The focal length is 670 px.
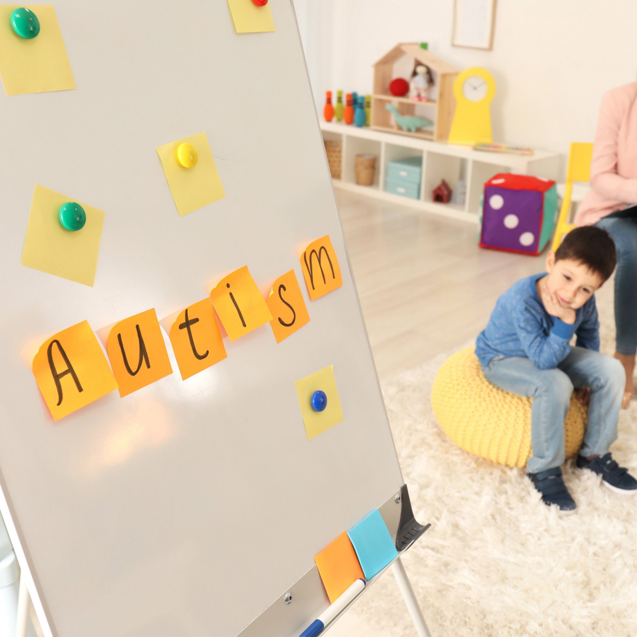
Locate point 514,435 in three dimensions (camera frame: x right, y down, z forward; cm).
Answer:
(49, 29, 169)

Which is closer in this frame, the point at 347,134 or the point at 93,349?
the point at 93,349

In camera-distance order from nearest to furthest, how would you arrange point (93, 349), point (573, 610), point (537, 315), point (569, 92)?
point (93, 349) < point (573, 610) < point (537, 315) < point (569, 92)

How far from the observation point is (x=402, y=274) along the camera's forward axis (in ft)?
10.2

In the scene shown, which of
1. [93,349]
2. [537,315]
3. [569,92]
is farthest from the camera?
[569,92]

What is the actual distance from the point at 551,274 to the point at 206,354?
3.82 ft

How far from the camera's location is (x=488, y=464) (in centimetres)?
179

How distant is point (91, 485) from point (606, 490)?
1449 mm

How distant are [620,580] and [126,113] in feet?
4.41

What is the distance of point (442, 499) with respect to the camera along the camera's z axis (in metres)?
1.64

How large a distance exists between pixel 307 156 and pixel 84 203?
299 mm

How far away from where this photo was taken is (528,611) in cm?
133

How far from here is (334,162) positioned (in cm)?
465

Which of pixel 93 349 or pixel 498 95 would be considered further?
pixel 498 95

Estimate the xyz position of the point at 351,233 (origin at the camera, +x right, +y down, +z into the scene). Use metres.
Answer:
(0.18, -0.46, 3.66)

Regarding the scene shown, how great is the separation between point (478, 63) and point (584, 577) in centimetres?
318

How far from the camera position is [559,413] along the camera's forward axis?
5.33 feet

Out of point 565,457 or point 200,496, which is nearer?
point 200,496

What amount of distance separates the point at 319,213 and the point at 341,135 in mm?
3918

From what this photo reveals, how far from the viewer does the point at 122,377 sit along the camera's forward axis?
2.00ft

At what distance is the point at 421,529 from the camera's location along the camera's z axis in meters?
0.90

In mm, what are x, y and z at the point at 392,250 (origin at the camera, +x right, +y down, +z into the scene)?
(376, -344, 3400)

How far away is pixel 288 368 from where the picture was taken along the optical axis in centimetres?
77
